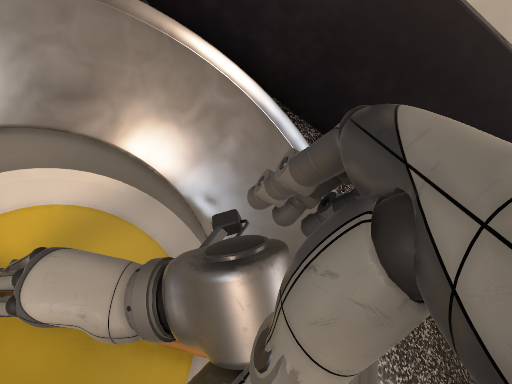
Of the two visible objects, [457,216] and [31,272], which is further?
[31,272]

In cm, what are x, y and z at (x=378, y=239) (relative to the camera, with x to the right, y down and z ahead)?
(2.6, 1.0, 8.5)

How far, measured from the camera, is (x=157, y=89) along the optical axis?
0.640m

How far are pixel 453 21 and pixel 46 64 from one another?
2.369 ft

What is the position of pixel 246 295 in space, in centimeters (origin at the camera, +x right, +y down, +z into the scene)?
(-0.6, 6.6, 25.3)

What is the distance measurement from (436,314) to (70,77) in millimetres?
632

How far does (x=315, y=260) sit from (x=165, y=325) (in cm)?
23.1

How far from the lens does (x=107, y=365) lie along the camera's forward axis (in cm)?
44.6

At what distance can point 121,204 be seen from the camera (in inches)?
21.74

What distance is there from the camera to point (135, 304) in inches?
11.28

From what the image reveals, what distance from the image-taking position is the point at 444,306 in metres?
0.067

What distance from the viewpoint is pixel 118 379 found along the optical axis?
1.461 ft

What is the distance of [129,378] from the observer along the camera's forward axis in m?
0.452

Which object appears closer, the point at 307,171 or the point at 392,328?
the point at 392,328

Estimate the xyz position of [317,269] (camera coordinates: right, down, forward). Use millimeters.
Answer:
(14, 18, 91)

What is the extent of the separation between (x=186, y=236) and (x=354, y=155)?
1.592 ft

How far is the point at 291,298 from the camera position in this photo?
0.097 m

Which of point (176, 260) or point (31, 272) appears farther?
point (31, 272)

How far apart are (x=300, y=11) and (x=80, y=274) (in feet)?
2.333

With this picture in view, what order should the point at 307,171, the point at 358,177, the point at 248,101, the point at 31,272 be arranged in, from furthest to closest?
the point at 248,101
the point at 31,272
the point at 307,171
the point at 358,177

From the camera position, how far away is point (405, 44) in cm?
81.3

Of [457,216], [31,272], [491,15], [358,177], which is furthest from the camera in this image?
[491,15]

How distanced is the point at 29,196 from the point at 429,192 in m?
0.520
